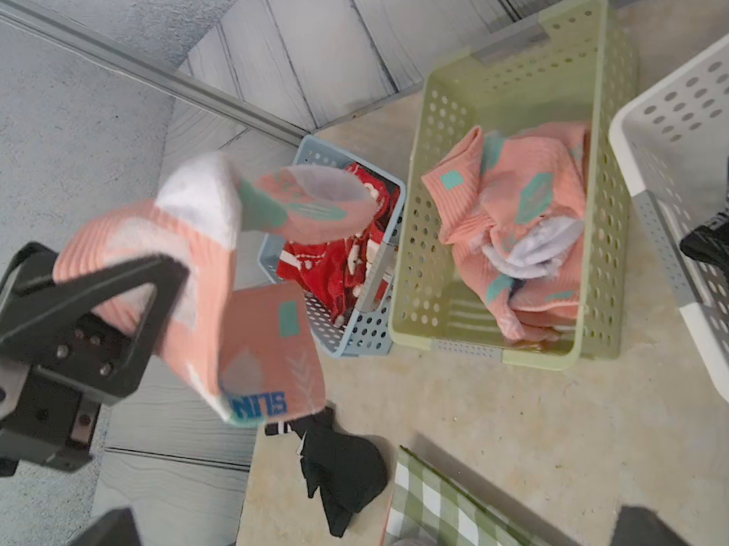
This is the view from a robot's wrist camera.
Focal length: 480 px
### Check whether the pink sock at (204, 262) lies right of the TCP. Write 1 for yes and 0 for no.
0

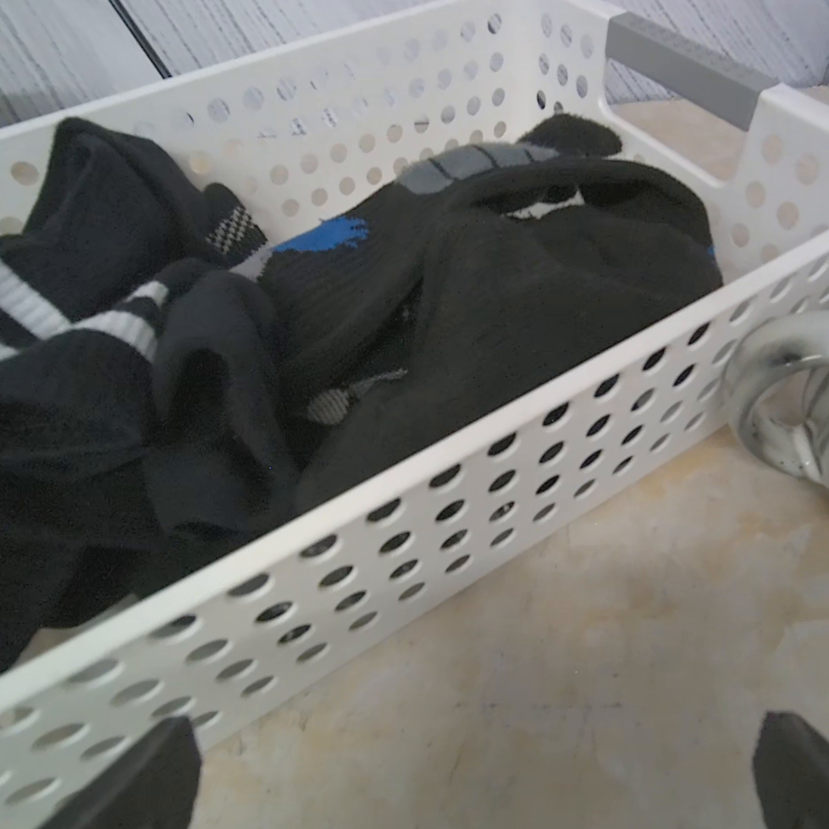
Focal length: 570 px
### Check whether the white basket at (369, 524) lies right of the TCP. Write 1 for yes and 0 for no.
0

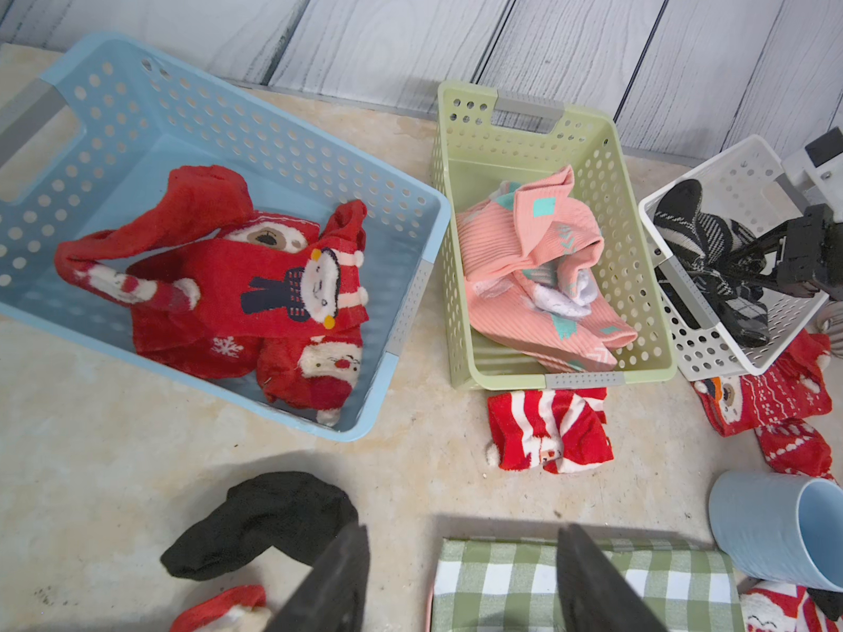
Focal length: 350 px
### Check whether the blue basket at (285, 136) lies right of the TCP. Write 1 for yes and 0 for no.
0

